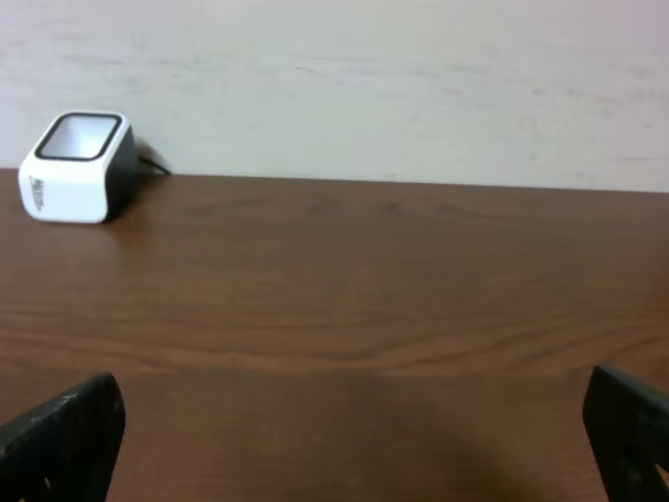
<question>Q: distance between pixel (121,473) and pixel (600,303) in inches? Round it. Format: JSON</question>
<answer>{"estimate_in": 15}</answer>
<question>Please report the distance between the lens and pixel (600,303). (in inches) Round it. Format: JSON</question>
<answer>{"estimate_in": 15}</answer>
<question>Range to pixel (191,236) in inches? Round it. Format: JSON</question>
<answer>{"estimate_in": 18}</answer>
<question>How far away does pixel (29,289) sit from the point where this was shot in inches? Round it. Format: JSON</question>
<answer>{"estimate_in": 15}</answer>
